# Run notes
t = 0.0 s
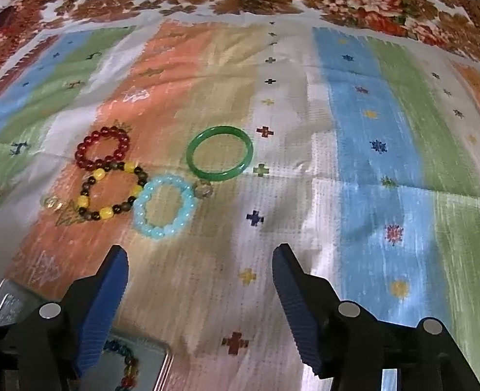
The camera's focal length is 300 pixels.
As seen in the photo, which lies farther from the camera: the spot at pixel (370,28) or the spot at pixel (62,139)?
The spot at pixel (370,28)

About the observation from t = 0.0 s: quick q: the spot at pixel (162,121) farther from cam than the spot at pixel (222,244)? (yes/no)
Yes

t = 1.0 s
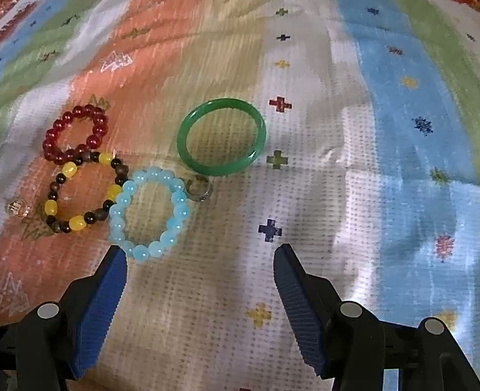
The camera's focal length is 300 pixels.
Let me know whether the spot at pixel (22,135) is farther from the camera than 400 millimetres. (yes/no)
No

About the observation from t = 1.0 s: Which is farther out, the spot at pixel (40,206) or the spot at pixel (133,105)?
The spot at pixel (133,105)

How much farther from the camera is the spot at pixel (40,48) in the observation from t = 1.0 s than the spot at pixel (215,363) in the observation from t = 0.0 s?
147 millimetres

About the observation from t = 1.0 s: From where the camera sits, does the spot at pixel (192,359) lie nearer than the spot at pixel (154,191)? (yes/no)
Yes

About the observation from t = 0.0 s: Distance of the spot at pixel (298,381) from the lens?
187 millimetres

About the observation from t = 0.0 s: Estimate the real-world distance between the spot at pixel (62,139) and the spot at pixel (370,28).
647 millimetres

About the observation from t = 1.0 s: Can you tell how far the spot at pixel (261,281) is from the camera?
189 millimetres

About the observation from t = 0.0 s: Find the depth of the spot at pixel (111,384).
185 millimetres

